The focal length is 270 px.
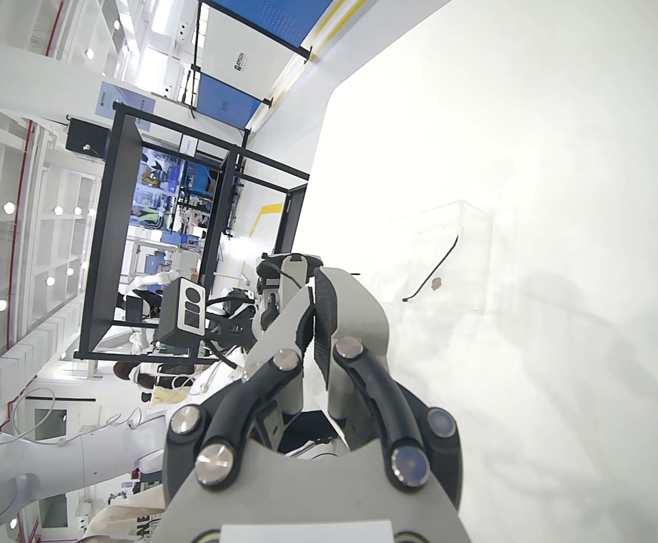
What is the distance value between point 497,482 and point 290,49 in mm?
3956

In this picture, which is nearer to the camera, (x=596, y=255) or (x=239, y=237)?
(x=596, y=255)

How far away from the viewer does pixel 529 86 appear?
23.3 cm

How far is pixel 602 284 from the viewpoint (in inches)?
6.64

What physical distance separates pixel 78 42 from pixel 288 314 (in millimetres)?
5315

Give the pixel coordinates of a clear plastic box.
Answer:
(473,257)

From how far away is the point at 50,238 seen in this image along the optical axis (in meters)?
3.516

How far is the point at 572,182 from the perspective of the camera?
7.59 inches

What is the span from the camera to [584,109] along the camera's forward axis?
0.629 feet

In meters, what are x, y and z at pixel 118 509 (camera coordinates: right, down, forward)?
(-0.669, 0.755, 0.756)

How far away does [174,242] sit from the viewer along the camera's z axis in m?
3.689

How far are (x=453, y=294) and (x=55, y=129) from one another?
487.0cm

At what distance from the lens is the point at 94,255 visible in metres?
0.706

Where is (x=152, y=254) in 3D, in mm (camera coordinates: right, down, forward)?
(-2583, -211, 3746)

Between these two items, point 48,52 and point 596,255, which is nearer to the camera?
point 596,255

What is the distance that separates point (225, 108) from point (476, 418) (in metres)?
5.111

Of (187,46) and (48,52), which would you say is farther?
(187,46)

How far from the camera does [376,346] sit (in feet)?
0.297
